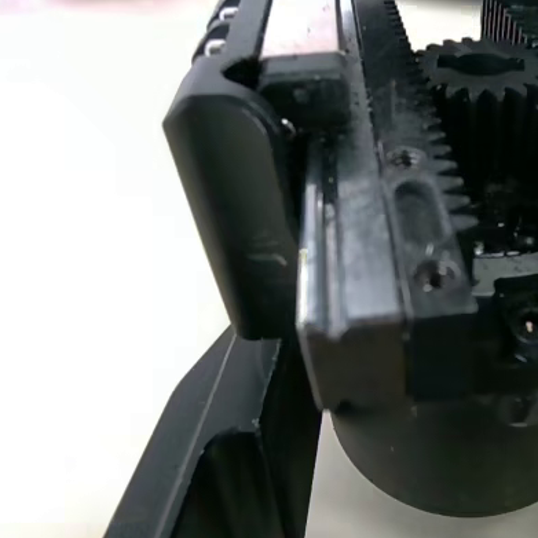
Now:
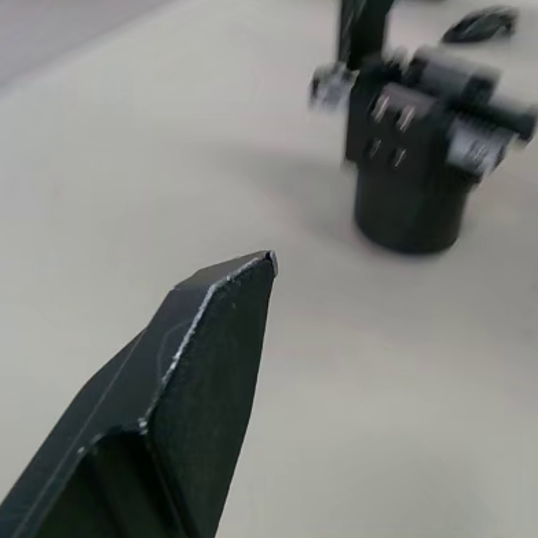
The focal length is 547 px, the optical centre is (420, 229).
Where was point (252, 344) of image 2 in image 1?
on the gripper
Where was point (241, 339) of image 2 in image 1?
on the gripper
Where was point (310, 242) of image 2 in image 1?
hidden
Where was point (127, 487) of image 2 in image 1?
on the gripper
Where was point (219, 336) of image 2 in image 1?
on the gripper
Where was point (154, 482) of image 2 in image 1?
on the gripper
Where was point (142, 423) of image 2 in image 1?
on the gripper
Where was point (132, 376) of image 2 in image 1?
on the gripper
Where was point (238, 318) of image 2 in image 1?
on the gripper
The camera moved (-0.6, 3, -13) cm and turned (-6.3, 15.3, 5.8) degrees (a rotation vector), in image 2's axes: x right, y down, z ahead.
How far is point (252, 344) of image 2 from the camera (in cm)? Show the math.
Match in image 1: it moves with the camera, so can't triangulate
Depth ≈ 8.7 cm
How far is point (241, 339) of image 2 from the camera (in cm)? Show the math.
Match in image 1: it moves with the camera, so can't triangulate
Depth ≈ 8.2 cm
